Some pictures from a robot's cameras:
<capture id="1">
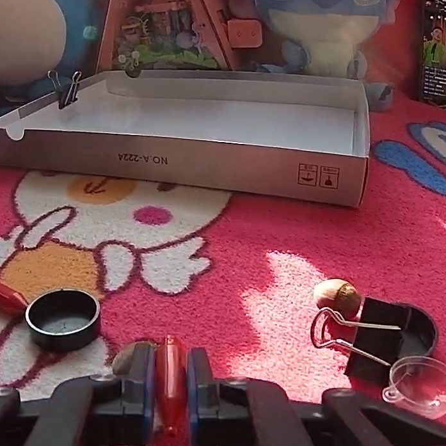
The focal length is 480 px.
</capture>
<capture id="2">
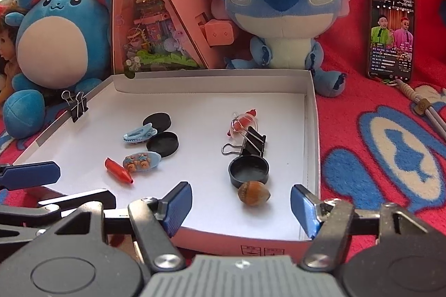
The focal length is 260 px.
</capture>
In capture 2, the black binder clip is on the left.
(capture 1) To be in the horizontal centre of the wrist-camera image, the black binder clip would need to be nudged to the left.
